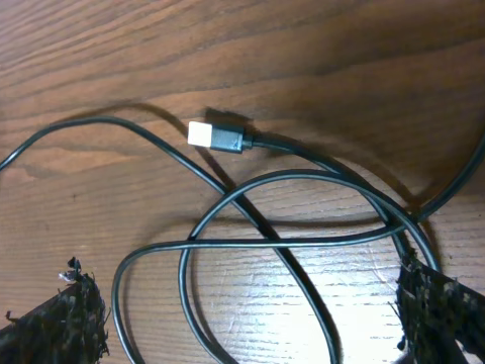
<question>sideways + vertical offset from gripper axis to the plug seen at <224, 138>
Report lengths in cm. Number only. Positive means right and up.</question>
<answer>(-0.9, 2.1)</answer>
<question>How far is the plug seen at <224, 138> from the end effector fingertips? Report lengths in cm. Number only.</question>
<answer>9.4</answer>
